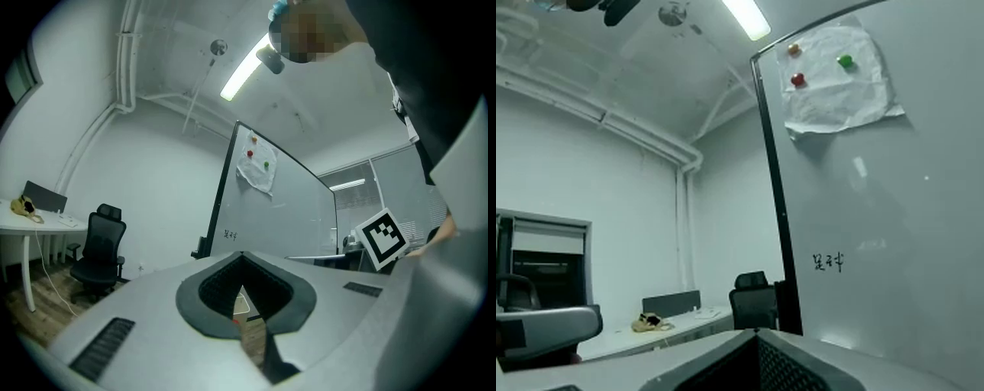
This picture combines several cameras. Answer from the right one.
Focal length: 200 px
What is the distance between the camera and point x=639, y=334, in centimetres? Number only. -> 129.4
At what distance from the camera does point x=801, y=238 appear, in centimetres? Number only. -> 31.2
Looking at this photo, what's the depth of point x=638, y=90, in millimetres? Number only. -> 2501
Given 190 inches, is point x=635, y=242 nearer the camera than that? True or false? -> True
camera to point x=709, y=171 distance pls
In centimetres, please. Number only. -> 297.1
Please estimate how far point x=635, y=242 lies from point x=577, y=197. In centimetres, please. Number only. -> 80.2
